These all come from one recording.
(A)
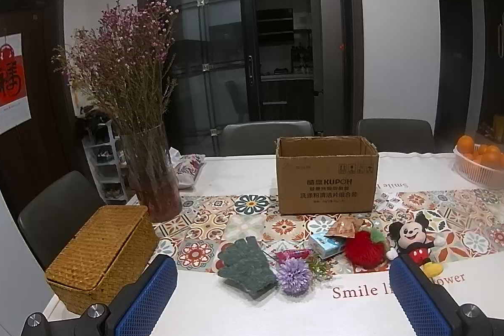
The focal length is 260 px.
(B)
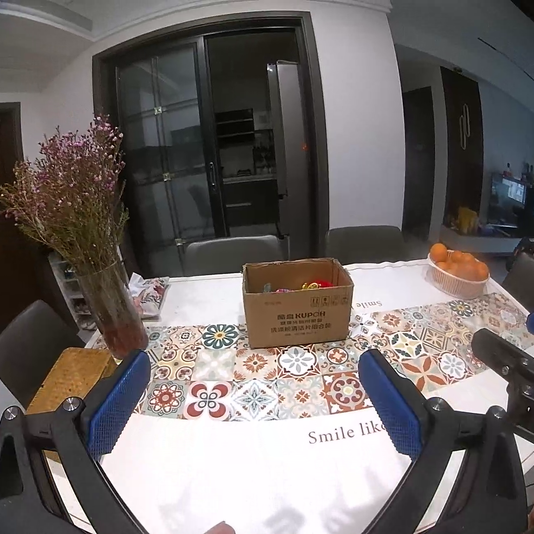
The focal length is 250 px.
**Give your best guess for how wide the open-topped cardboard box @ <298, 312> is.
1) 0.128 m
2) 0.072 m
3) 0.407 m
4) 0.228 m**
4) 0.228 m

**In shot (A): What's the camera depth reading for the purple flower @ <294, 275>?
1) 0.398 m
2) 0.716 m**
1) 0.398 m

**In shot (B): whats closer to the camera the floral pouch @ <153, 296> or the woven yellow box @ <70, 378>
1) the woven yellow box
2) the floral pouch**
1) the woven yellow box

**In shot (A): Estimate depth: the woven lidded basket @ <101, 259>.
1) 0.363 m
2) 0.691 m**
1) 0.363 m

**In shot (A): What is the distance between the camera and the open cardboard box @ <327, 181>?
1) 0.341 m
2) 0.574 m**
2) 0.574 m

